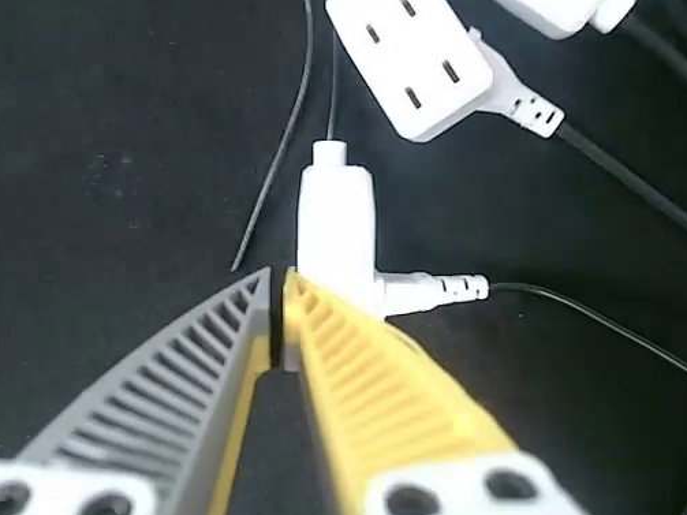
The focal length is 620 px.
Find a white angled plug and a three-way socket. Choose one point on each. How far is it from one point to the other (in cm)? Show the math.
White angled plug: pixel (336, 217), depth ~ 17.1 cm
Three-way socket: pixel (411, 43), depth ~ 16.8 cm
Gap in the image plane ~ 5.2 cm
Depth gap = 17.1 - 16.8 = 0.3 cm
Straight-line distance = sqrt(gap in the image plane**2 + depth gap**2) = sqrt(5.2**2 + 0.3**2) = 5.2 cm
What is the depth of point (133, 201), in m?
0.21
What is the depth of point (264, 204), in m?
0.21
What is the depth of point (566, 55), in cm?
19.2
